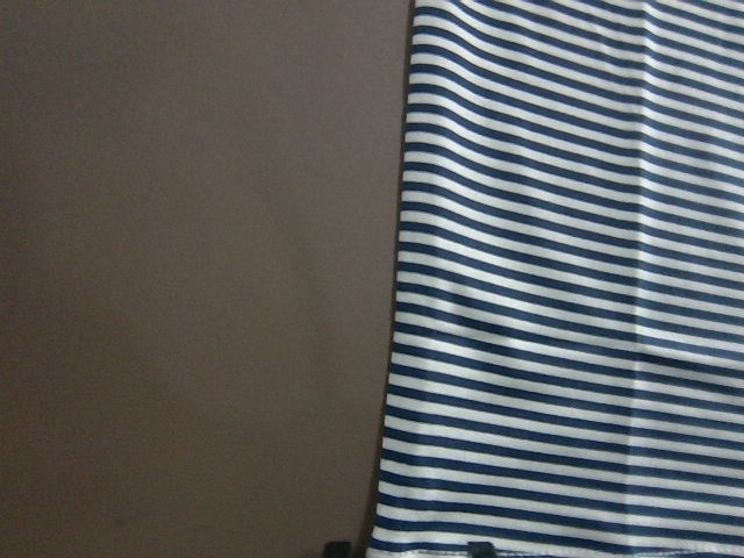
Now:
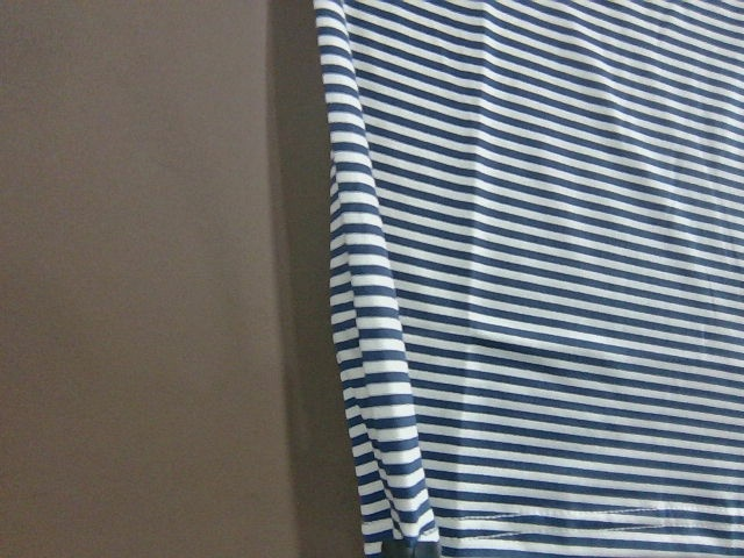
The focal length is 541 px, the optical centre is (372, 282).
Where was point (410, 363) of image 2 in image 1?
[574, 382]
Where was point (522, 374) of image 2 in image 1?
[693, 394]
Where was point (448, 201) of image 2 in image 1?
[609, 202]
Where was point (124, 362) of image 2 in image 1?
[277, 380]
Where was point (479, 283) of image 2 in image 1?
[645, 292]
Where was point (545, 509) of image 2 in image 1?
[722, 545]
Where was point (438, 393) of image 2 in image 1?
[604, 416]
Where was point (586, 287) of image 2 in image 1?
out of view
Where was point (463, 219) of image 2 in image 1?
[627, 222]
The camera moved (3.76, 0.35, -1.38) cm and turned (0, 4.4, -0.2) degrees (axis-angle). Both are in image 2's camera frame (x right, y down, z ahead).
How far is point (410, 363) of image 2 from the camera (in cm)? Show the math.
Match in image 1: (574, 382)
Lens distortion: small
Without the rotation = (574, 382) rotated by (0, -4.4, 0.2) degrees = (528, 380)
Parallax in x = 528 - 410 = 118 px
Pixels from centre = 528 - 372 = 156 px
Depth = (focal length * move right - pixels from centre * move ahead) / parallax = (541 * 3.76 - 156 * (-1.38)) / 118 = (2034.16 - (-215.28)) / 118 = 2249.44 / 118 = 19.1 cm
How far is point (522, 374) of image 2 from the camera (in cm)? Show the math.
Match in image 1: (693, 394)
Lens distortion: small
Without the rotation = (693, 394) rotated by (0, -4.4, 0.2) degrees = (639, 390)
Parallax in x = 639 - 522 = 117 px
Pixels from centre = 639 - 372 = 267 px
Depth = (focal length * move right - pixels from centre * move ahead) / parallax = (541 * 3.76 - 267 * (-1.38)) / 117 = (2034.16 - (-368.46)) / 117 = 2402.62 / 117 = 20.5 cm
